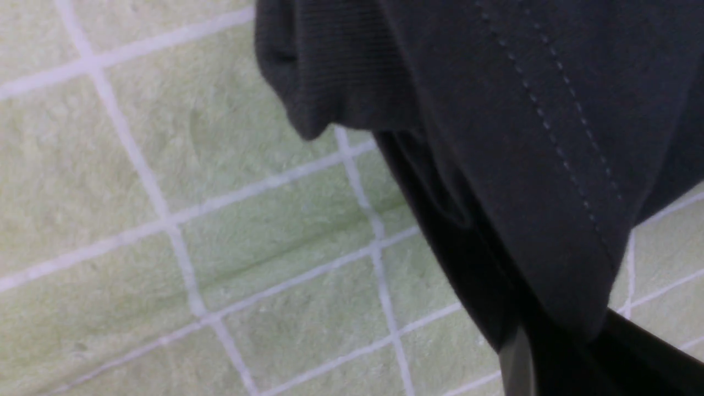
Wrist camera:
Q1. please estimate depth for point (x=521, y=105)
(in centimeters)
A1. 8.6

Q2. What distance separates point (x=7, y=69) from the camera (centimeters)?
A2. 10.6

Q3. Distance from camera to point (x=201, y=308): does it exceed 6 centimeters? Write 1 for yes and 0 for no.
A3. 1

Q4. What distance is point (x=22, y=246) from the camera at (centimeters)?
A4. 12.2

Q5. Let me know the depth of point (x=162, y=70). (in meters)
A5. 0.116

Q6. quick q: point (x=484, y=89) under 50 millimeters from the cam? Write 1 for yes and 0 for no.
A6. 0

